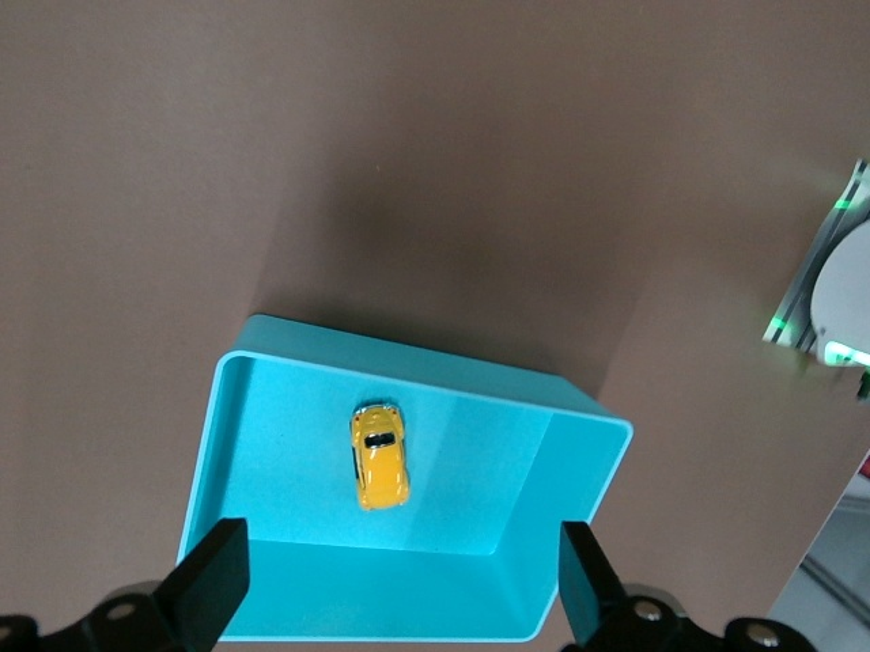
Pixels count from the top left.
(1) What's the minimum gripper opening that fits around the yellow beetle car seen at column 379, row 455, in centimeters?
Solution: Around 4.3 centimeters across.
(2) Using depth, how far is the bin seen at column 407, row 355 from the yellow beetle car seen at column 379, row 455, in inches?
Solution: They're about 3.9 inches apart.
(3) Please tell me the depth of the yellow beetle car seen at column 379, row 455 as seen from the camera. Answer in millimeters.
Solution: Estimated at 460 millimeters.
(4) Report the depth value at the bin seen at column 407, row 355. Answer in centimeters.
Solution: 42.6 centimeters from the camera.
